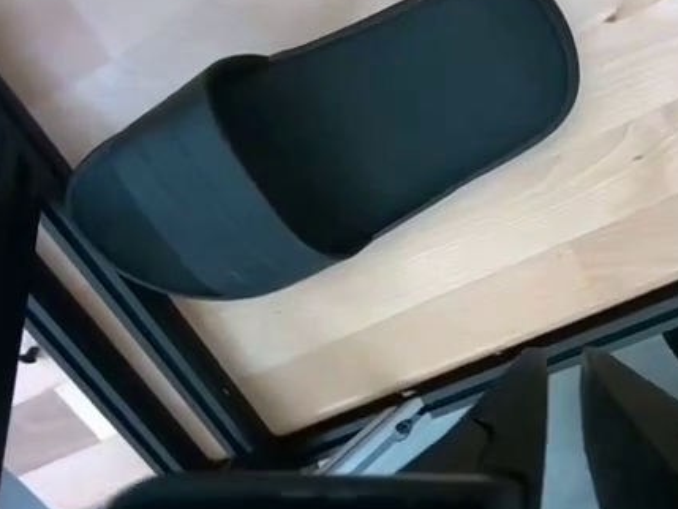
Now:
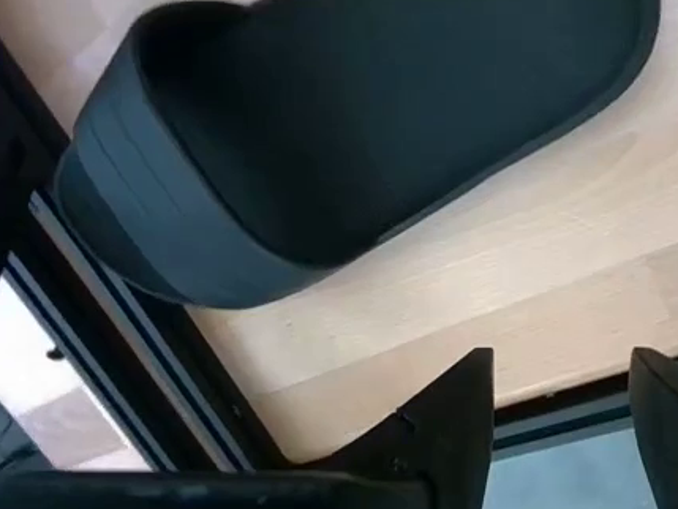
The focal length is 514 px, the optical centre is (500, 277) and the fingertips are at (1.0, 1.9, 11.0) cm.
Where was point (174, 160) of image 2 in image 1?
[233, 176]
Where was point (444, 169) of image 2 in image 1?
[429, 182]
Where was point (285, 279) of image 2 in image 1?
[309, 267]
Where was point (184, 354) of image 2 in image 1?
[181, 345]
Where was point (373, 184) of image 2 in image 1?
[373, 193]
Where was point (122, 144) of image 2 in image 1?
[177, 164]
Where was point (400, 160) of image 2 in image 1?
[395, 175]
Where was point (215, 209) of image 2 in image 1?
[267, 212]
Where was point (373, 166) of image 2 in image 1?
[374, 180]
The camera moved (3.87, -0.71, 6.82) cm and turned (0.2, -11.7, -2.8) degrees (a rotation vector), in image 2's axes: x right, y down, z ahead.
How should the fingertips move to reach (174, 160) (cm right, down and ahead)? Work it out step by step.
Match in image 1: (233, 176)
Lens distortion: small
With the camera's turn undone = (233, 176) rotated by (-0.2, 11.7, 2.8) degrees = (360, 176)
Disparity in x = 360 − 174 = 186 px
Pixels from centre = 360 − 500 = -140 px
Depth = (focal length × move right − pixels from centre × move ahead) ÷ disparity = (514 × 3.87 − (-140) × 6.82) ÷ 186 = (1989.18 − (-954.8)) ÷ 186 = 2943.98 ÷ 186 = 15.8 cm
Right of the camera ≈ -10.2 cm
Down from the camera ≈ -3.7 cm
Offset = (right, down, depth) − fingertips = (-10.2, -3.7, 15.8) − (1.0, 1.9, 11.0) = (-11.2, -5.6, 4.8) cm
Would closing now pinch that exact spot? no
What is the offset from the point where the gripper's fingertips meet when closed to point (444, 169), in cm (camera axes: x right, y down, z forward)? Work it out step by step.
Match in image 1: (429, 182)
Lens distortion: small
With the camera's turn undone = (429, 182) rotated by (-0.2, 11.7, 2.8) degrees = (539, 184)
Disparity in x = 539 − 444 = 95 px
Pixels from centre = 539 − 500 = 39 px
Depth = (focal length × move right − pixels from centre × move ahead) ÷ disparity = (514 × 3.87 − 39 × 6.82) ÷ 95 = (1989.18 − 265.98) ÷ 95 = 1723.2 ÷ 95 = 18.1 cm
Right of the camera = (x − centre x) × depth ÷ focal length = (444 − 500) × 18.1 ÷ 514 = -2.0 cm
Down from the camera = (y − centre y) × depth ÷ focal length = (169 − 277) × 18.1 ÷ 514 = -3.8 cm
Offset = (right, down, depth) − fingertips = (-2.0, -3.8, 18.1) − (1.0, 1.9, 11.0) = (-3.0, -5.7, 7.1) cm
Would closing now pinch that exact spot? no
